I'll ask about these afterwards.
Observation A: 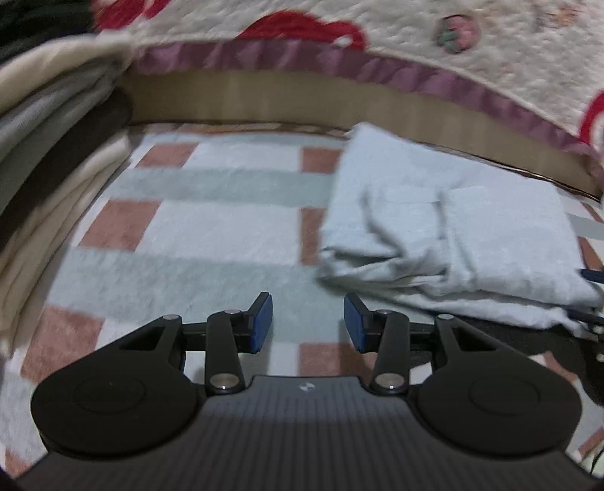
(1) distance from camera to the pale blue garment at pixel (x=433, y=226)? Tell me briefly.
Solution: Close to 21.9 cm.
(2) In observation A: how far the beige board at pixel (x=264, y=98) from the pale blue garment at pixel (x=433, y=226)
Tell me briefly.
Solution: approx 29.6 cm
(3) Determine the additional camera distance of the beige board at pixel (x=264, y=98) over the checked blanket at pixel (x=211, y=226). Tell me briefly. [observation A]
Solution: The beige board at pixel (x=264, y=98) sits 14.1 cm further back.
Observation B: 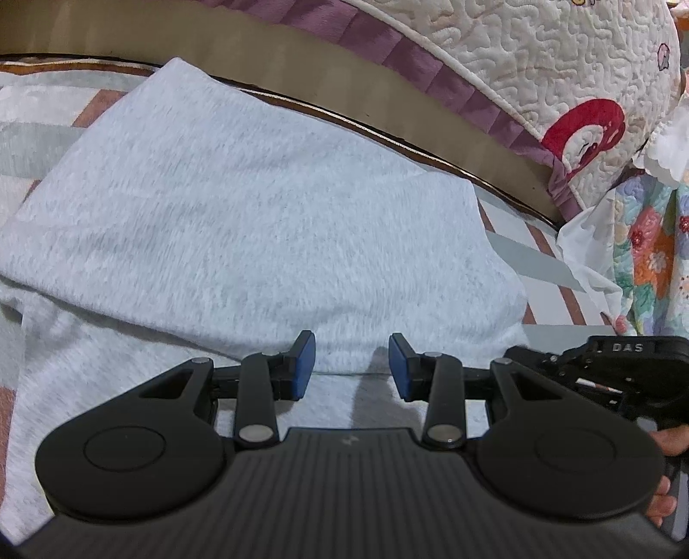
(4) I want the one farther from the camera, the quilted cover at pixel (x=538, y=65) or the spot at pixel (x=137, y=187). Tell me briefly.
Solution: Probably the quilted cover at pixel (x=538, y=65).
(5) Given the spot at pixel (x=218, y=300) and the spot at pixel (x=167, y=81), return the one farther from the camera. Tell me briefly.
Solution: I'd go with the spot at pixel (x=167, y=81).
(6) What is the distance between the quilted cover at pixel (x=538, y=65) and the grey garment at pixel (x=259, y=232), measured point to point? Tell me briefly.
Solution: I'd say 40.4 cm.
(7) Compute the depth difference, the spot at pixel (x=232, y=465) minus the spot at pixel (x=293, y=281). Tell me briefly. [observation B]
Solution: -11.5 cm.
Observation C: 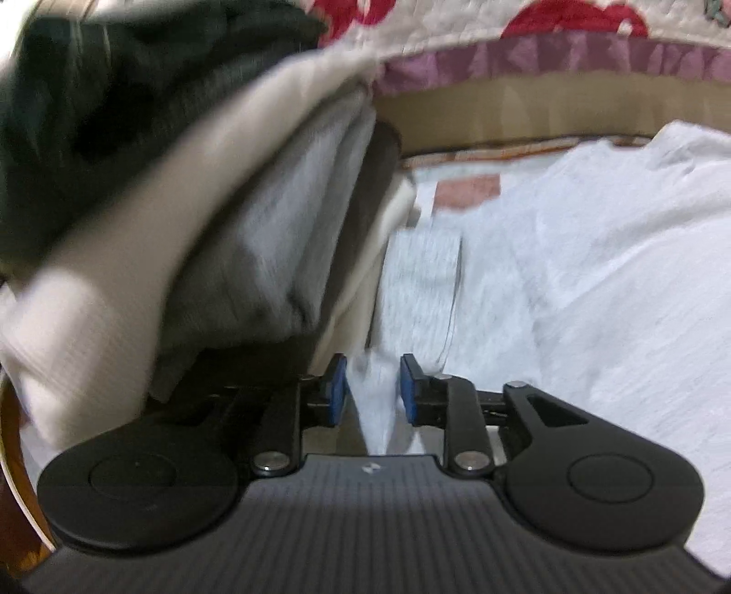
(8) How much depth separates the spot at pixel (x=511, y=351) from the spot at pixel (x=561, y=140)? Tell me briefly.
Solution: Something like 15.0 cm.
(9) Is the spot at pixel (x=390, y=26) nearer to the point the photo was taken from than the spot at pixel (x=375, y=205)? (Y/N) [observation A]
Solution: N
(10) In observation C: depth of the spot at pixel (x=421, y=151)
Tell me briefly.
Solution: That's 38.9 cm.
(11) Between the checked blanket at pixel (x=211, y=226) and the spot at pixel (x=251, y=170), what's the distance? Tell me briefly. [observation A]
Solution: About 9.6 cm.
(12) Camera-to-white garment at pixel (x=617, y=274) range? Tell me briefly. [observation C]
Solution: It's 16.6 cm away.
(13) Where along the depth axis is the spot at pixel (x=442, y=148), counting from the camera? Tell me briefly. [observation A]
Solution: Roughly 40.6 cm.
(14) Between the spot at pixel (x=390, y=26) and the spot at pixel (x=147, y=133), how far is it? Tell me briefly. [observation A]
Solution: The distance is about 38.4 cm.
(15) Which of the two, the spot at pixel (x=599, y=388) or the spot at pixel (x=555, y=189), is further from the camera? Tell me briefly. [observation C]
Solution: It would be the spot at pixel (x=555, y=189).
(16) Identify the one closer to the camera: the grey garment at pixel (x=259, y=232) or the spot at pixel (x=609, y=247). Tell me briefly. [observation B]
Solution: Looks like the grey garment at pixel (x=259, y=232).
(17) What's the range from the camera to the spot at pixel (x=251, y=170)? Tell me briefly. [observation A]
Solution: It's about 30.0 cm away.
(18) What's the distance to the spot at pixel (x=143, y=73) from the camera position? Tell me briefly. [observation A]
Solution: 31.7 cm, roughly.
